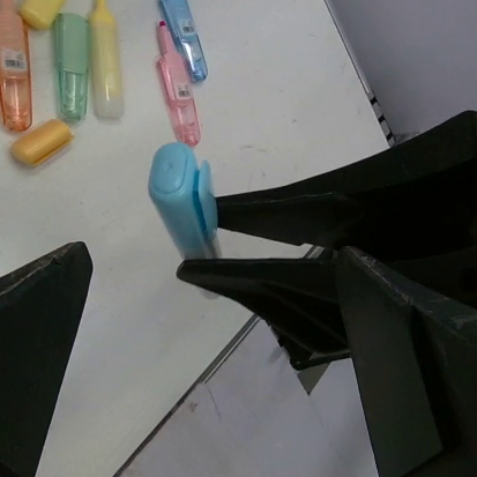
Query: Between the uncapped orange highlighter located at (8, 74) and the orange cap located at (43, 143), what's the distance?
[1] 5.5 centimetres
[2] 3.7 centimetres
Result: 1
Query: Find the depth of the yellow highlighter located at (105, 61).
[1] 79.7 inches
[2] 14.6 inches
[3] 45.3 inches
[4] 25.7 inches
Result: 2
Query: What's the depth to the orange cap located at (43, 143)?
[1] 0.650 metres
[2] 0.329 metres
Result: 2
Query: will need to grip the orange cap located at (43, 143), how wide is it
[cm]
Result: 2.2 centimetres
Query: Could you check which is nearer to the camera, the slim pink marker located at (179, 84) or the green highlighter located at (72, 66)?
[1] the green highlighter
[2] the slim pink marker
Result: 1
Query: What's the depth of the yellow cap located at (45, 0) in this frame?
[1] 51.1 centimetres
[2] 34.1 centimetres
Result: 2
